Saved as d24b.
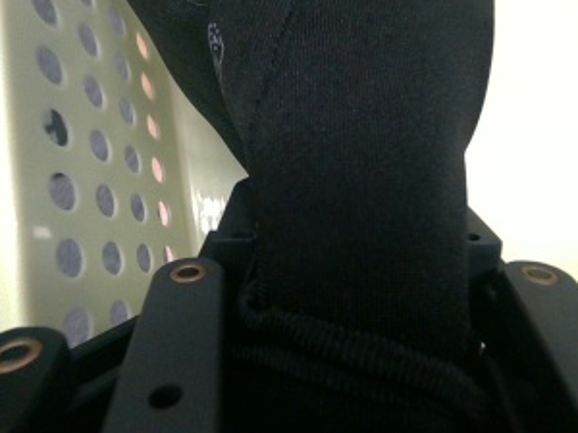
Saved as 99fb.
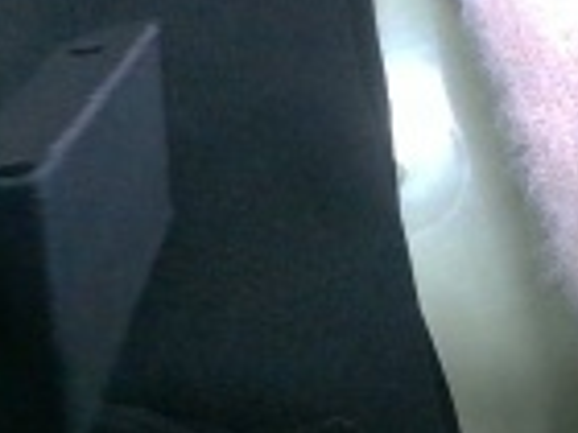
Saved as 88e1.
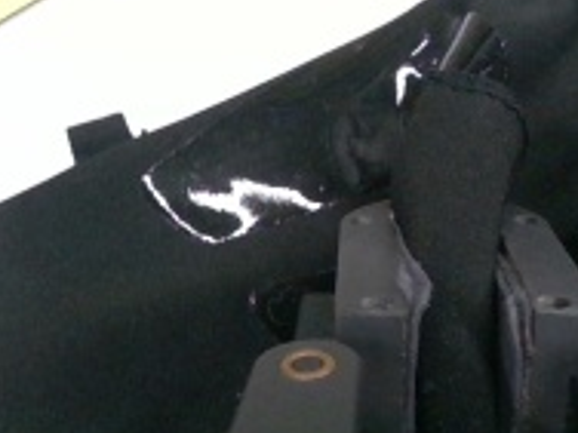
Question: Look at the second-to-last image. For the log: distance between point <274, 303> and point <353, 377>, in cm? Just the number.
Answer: 1.4

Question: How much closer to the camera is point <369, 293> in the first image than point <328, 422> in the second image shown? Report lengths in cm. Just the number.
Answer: 5.5

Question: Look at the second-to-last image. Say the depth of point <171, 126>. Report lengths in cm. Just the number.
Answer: 12.9

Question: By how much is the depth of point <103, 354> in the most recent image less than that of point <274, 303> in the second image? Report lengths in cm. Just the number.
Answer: 2.7

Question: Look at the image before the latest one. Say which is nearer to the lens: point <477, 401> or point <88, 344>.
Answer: point <88, 344>

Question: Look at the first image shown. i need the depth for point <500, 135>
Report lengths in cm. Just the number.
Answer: 14.6

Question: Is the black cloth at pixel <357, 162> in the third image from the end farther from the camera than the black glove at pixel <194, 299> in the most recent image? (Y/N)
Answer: N

